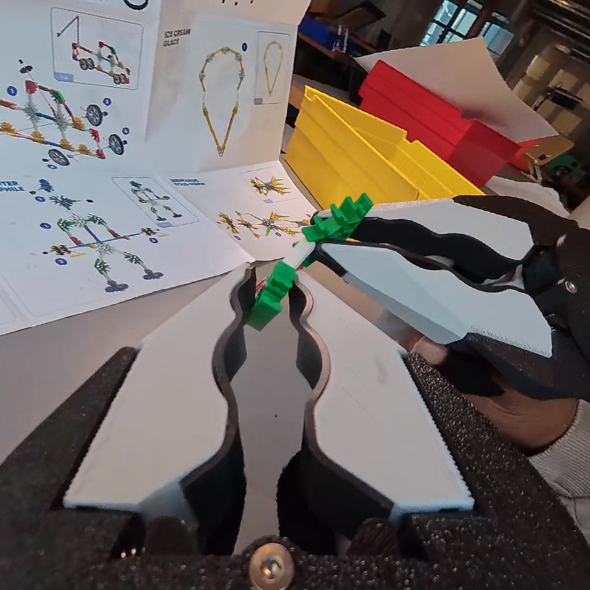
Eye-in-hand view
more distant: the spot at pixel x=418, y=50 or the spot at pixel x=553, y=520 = spot at pixel x=418, y=50
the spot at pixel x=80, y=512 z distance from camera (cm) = 6
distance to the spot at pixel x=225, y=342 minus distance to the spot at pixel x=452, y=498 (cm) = 3
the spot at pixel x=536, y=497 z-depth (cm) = 7
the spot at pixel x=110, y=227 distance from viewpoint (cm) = 30
